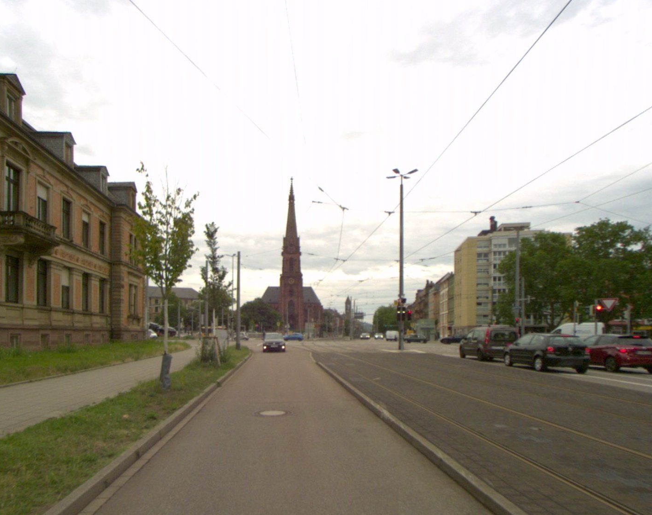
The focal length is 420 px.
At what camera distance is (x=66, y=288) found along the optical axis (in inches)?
965

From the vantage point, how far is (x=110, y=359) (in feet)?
54.6

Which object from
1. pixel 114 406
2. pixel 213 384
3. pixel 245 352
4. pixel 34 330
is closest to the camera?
pixel 114 406

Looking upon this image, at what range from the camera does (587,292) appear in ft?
278

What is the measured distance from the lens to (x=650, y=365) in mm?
16530

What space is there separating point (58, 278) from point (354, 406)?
2153 centimetres

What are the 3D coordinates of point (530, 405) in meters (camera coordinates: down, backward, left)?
(3.07, -8.86, -4.15)

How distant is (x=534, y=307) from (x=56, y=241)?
78.0m

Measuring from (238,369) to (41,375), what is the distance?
302 inches

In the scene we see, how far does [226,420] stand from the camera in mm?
7397

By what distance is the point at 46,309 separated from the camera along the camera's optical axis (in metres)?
21.2

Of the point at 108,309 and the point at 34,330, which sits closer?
the point at 34,330

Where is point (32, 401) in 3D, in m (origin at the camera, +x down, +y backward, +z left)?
(3.01, -7.98, 6.34)

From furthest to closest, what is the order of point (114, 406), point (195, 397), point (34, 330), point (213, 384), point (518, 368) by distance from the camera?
point (34, 330) > point (518, 368) > point (213, 384) > point (195, 397) > point (114, 406)

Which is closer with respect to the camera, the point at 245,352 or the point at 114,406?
the point at 114,406

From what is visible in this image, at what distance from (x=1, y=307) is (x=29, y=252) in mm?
3592

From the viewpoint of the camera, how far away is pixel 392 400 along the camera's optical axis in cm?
913

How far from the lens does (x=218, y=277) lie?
55.9ft

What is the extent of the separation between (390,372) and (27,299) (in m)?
18.1

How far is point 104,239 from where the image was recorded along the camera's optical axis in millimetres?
30237

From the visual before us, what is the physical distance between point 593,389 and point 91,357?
58.3 ft

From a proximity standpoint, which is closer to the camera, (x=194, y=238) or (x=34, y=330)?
(x=194, y=238)

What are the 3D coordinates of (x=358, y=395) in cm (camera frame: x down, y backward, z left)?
(322, -962, -72)
